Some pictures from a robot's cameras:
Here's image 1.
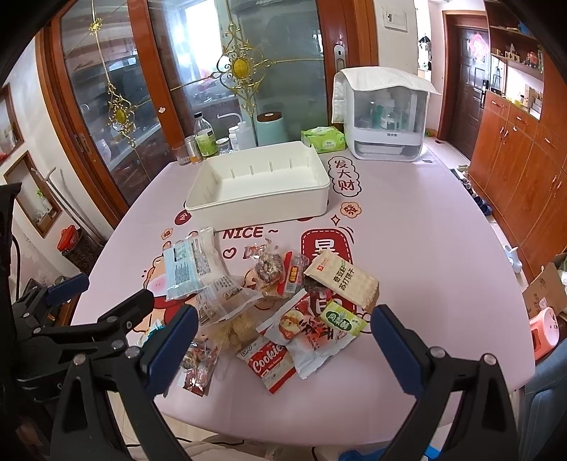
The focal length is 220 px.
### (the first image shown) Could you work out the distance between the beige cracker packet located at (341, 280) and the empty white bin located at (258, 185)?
38.4 cm

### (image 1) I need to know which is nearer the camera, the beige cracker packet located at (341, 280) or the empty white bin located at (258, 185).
the beige cracker packet

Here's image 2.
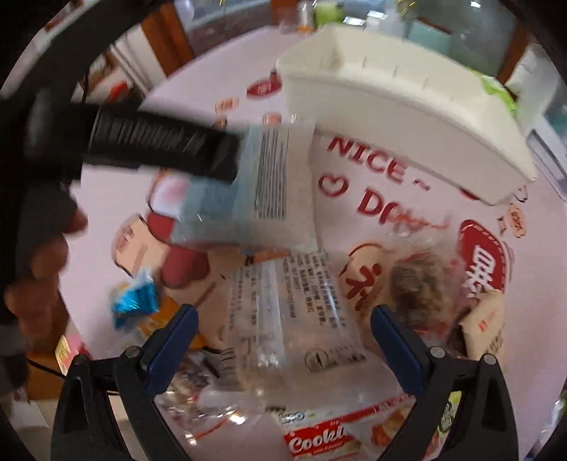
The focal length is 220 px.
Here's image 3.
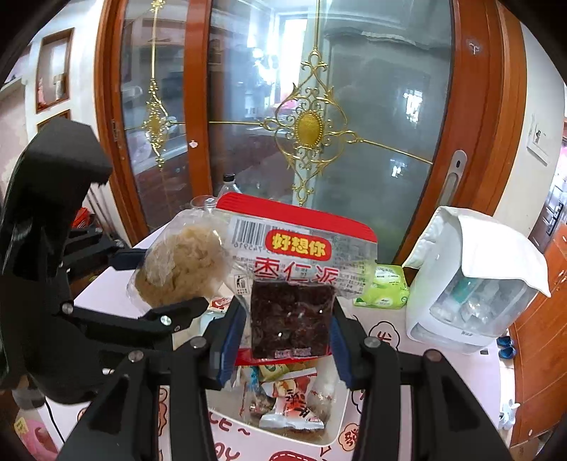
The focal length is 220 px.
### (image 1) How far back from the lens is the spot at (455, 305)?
29.5 cm

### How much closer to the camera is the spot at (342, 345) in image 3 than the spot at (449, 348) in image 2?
4.7 cm

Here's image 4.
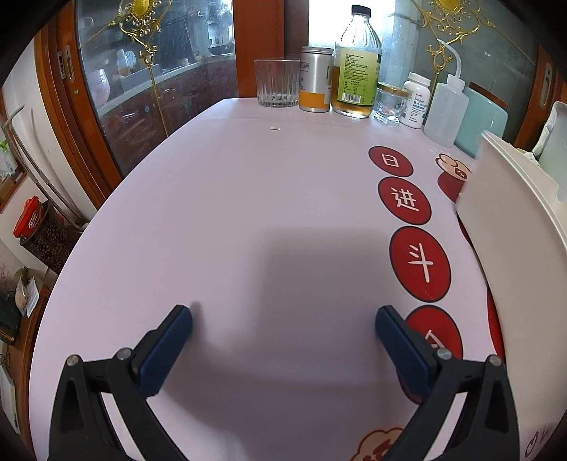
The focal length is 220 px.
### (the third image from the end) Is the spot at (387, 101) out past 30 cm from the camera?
no

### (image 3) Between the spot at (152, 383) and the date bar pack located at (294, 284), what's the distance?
7.6 cm

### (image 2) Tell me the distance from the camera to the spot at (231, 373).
9.4 cm

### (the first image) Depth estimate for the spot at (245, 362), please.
29.7 cm

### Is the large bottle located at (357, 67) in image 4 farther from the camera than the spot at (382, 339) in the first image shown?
yes

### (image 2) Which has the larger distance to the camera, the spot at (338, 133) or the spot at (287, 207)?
the spot at (338, 133)

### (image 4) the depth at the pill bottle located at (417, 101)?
26.8 cm

